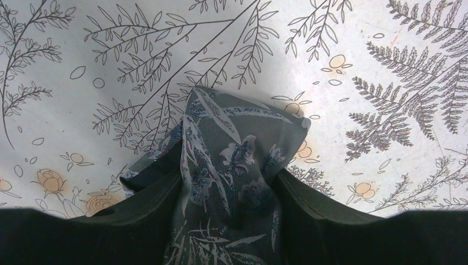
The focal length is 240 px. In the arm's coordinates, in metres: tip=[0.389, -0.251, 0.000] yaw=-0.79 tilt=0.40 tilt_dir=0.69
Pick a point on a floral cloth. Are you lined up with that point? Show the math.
Floral cloth: at (243, 136)
Spot straight below the gripper: (231, 164)
Offset right in the image ≈ 0.005 m
Offset up in the image ≈ 0.033 m
Image right, in the arm's axes = (cos(yaw), sin(yaw)) = (cos(-0.79), sin(-0.79)) = (0.704, -0.710)
Image up, in the arm's axes = (-sin(yaw), cos(yaw)) = (0.710, 0.704)
Move = offset right × image right + offset up × image up = 0.005 × (0.704, -0.710) + 0.033 × (0.710, 0.704) = (0.027, 0.020) m
Target = tip + move = (0.389, -0.251) + (0.027, 0.020) = (0.416, -0.231) m
Length of the move = √(0.027² + 0.020²) = 0.034 m
Lined up (within 0.02 m)? 0.034 ≥ 0.02, so no
